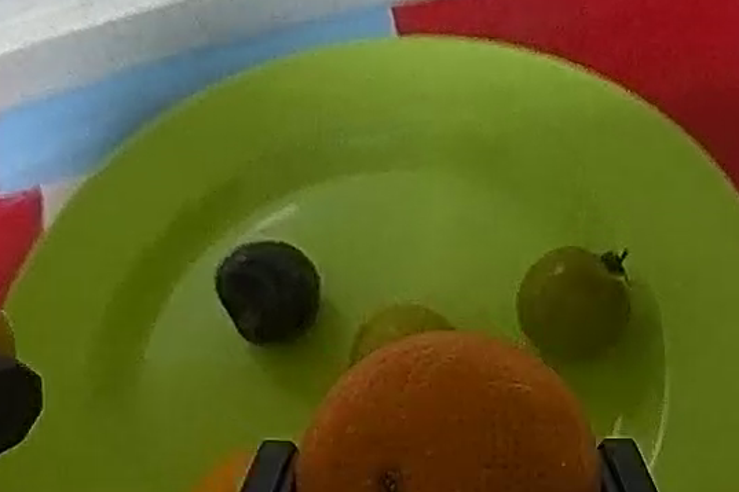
1. To switch this shot from landscape to portrait, suppose you rotate it a quarter turn to the right, clockwise. Would the dark fruit at (269, 285) then sit above or below the orange fruit at (445, 465)?
above
2. To crop the orange fruit at (445, 465) out of this picture while leaving the dark fruit at (269, 285) in, which edge, left or right, should the crop come from?
right
3. Suppose both were swapped for identical balls at the same spots. Which ball would appear larger, the orange fruit at (445, 465) or the dark fruit at (269, 285)?
the orange fruit
